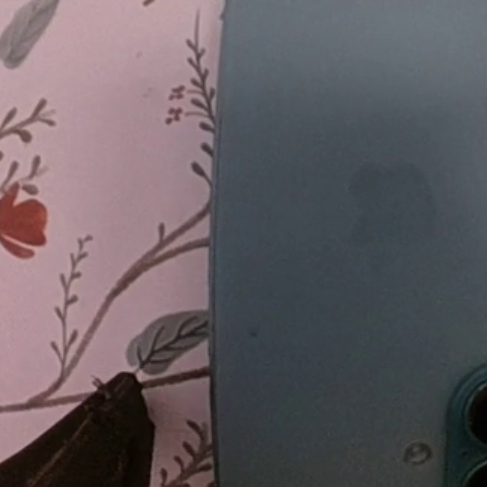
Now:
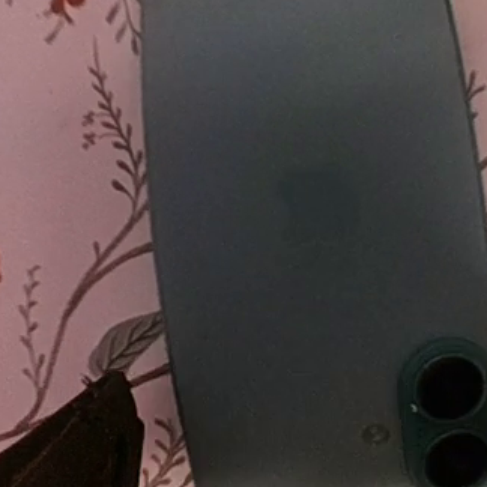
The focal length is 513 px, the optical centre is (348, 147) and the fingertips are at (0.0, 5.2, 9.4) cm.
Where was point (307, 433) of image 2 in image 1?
[350, 447]
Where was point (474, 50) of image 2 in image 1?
out of view
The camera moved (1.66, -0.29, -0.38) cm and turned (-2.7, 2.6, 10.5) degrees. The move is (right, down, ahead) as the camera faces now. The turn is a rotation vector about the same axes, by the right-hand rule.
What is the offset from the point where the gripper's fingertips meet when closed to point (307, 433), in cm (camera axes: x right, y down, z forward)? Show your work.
Match in image 1: (350, 447)
Lens distortion: too large to triangulate
Depth by eye: about 10.0 cm
Right of the camera: about -0.9 cm
Down from the camera: about 6.2 cm
Offset = (right, down, depth) - fingertips = (-0.9, 6.2, 10.0) - (0.0, 5.2, 9.4) = (-0.9, 1.0, 0.6) cm
Between the fingers? maybe
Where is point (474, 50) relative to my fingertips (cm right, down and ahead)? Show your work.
Match in image 1: out of view, so can't triangulate
Depth by eye: about 11.9 cm
Right of the camera = (x - centre x) * depth / focal length = (474 - 348) * 11.9 / 513 = 2.9 cm
Down from the camera = (y - centre y) * depth / focal length = (50 - 147) * 11.9 / 513 = -2.3 cm
Offset = (right, down, depth) - fingertips = (2.9, -2.3, 11.9) - (0.0, 5.2, 9.4) = (2.9, -7.5, 2.5) cm
Between the fingers? no
